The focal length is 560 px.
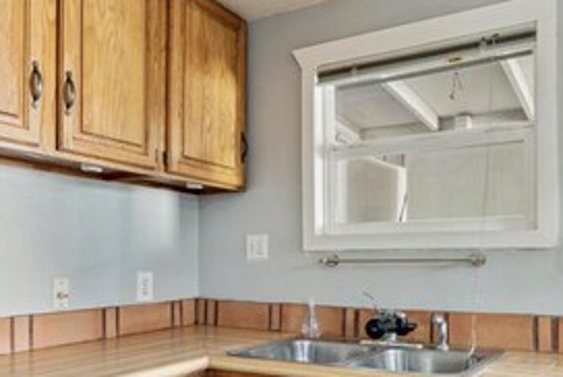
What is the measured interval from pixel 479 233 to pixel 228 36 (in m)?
1.30

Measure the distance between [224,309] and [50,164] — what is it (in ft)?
3.13

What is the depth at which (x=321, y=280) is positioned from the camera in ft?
7.36

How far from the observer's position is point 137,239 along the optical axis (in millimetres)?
2322

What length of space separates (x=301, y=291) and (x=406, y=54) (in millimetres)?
1017

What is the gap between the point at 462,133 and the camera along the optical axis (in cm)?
205

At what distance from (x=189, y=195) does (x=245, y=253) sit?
1.24ft

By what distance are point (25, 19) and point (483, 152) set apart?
4.94 feet

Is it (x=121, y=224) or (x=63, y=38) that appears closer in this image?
(x=63, y=38)

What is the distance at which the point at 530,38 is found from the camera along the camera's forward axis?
194 centimetres

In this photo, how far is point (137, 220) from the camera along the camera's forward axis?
7.66 ft

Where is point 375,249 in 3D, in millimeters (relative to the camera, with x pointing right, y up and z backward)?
(367, -243, -2115)

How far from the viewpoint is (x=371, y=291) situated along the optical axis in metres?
2.12

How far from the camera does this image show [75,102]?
1752 millimetres

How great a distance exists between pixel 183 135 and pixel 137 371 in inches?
37.0

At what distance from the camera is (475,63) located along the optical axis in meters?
2.07

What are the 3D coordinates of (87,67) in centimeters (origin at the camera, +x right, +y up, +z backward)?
(-58, 35, -181)

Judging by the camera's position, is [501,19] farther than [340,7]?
No

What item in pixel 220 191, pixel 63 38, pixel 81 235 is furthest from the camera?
pixel 220 191

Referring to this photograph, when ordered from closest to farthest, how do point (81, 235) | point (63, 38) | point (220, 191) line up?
point (63, 38) < point (81, 235) < point (220, 191)

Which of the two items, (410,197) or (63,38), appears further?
(410,197)

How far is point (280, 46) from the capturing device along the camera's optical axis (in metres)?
2.49

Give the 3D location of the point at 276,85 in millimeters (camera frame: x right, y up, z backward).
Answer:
(-11, 422, -2486)
